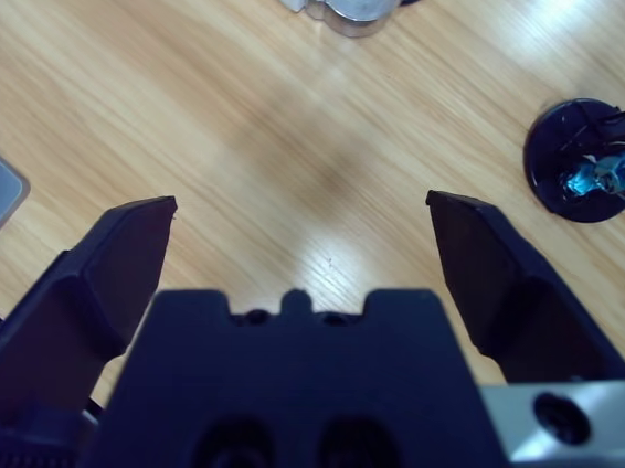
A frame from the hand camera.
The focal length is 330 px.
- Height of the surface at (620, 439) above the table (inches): 10
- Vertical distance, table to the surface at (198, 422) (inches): 10
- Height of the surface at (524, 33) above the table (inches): 0
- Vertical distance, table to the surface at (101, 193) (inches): 0
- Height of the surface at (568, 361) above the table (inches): 9
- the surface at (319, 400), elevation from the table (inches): 10
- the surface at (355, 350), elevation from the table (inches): 9
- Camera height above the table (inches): 12
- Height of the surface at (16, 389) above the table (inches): 9
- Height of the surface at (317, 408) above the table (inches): 10
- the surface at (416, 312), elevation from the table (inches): 9
